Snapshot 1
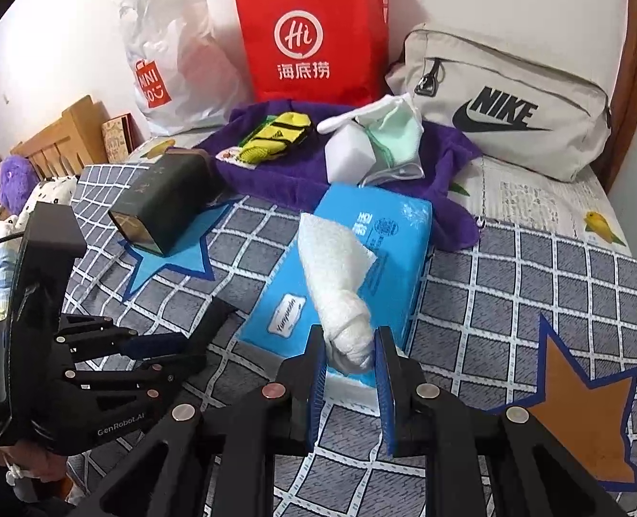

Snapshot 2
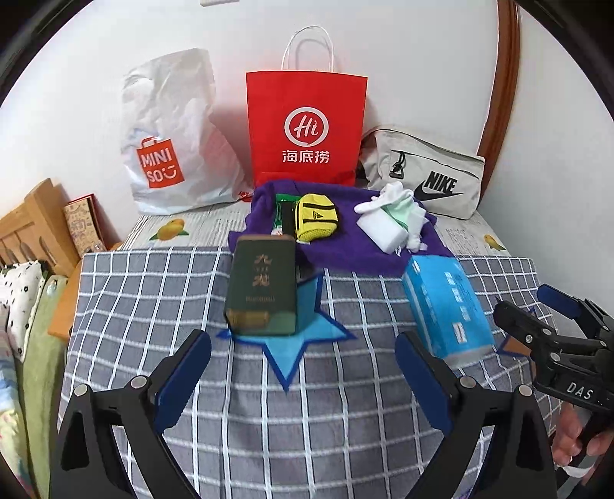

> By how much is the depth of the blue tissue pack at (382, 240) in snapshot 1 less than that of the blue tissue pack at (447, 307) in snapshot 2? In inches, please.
2.3 inches
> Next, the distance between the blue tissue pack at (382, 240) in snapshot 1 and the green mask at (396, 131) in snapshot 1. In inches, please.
About 7.0 inches
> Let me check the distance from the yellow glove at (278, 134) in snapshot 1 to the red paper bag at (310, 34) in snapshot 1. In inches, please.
About 6.9 inches
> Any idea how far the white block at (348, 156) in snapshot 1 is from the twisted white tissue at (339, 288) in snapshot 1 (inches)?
About 8.0 inches
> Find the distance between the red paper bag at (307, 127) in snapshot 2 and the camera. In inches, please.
About 15.8 inches
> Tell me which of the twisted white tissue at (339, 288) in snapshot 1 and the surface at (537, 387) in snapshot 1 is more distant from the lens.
The surface at (537, 387) in snapshot 1
